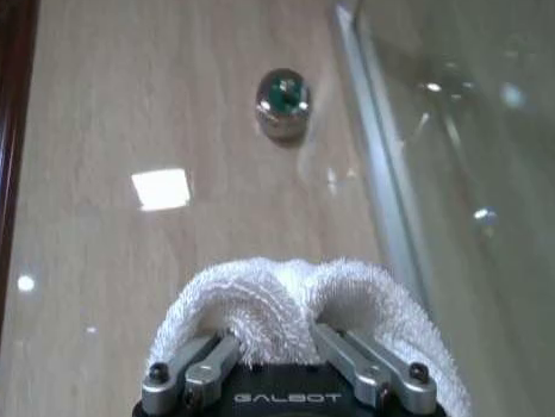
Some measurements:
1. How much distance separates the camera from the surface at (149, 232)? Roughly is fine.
56 cm
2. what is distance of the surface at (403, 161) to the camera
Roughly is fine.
58 cm
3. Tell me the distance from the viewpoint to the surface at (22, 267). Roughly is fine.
53 cm
